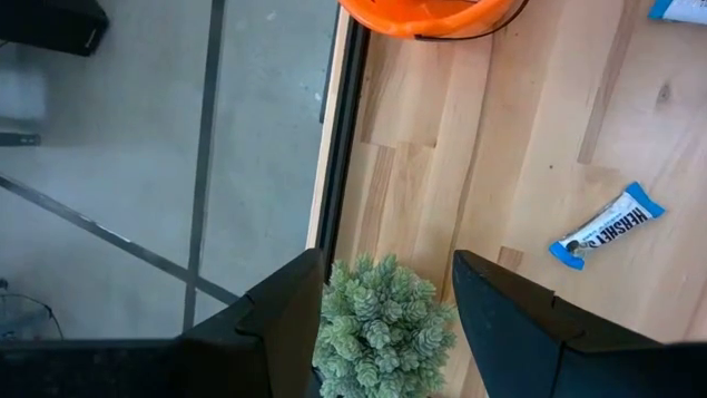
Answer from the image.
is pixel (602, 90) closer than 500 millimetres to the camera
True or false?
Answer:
true
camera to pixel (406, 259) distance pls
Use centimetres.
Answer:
about 41.2 centimetres
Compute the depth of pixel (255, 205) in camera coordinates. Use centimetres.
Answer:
about 156.1 centimetres
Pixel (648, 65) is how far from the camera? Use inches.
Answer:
about 11.7 inches
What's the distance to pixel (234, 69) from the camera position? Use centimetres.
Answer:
about 151.8 centimetres
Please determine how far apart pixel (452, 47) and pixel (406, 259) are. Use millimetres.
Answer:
about 230 millimetres
